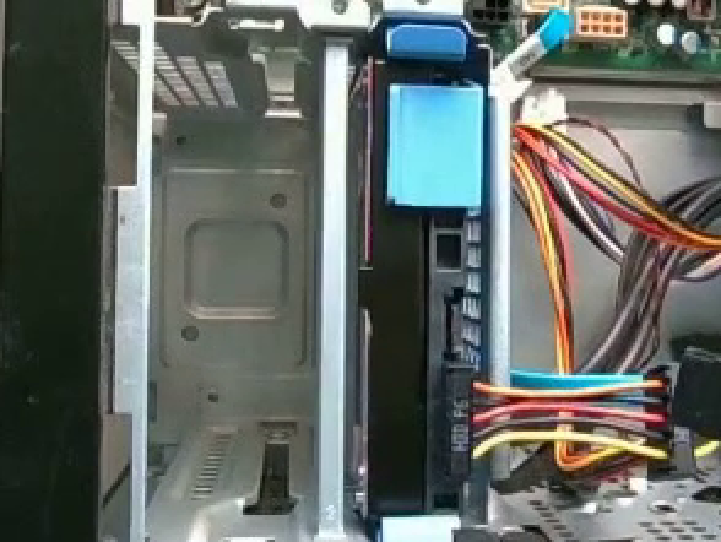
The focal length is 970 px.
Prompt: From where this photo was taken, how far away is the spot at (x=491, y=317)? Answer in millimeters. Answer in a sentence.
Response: In camera coordinates, the spot at (x=491, y=317) has a depth of 221mm.

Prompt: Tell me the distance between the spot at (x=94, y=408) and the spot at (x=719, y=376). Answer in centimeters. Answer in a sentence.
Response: The distance separating the spot at (x=94, y=408) and the spot at (x=719, y=376) is roughly 11.5cm.

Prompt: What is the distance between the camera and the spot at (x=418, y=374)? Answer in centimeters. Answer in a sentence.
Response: From where the picture was taken, the spot at (x=418, y=374) is about 21.4cm away.

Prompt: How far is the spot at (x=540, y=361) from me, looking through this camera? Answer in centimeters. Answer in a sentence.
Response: Measured from the camera, the spot at (x=540, y=361) is 36.9cm away.

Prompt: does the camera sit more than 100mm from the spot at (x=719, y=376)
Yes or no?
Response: yes

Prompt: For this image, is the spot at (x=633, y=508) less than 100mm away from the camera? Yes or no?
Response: no

